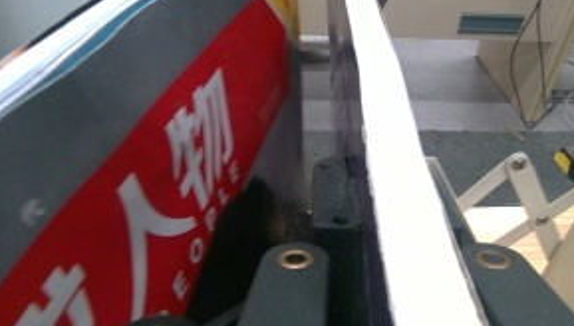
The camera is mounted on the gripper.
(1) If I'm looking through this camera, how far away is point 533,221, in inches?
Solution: 10.8 in
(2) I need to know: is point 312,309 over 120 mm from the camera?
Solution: nope
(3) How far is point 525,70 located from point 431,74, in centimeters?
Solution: 43.5 cm
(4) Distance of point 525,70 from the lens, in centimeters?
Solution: 153.2 cm
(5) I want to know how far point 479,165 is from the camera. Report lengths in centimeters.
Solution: 143.9 cm
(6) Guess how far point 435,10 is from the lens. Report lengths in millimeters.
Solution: 1366 mm
